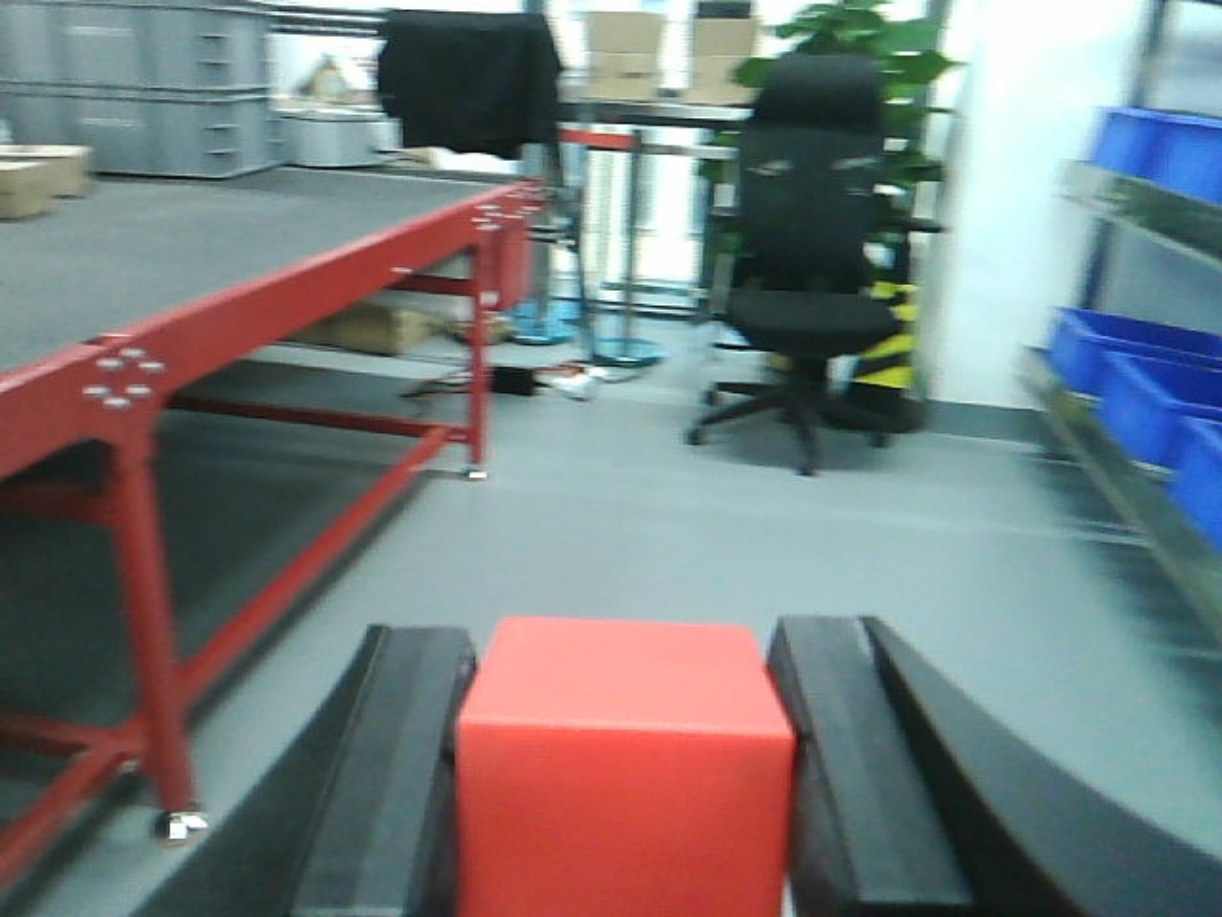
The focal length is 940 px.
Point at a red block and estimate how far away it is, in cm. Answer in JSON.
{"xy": [625, 746], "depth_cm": 8.9}
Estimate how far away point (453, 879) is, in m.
0.088
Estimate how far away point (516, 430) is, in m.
2.850
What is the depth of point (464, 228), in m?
2.176
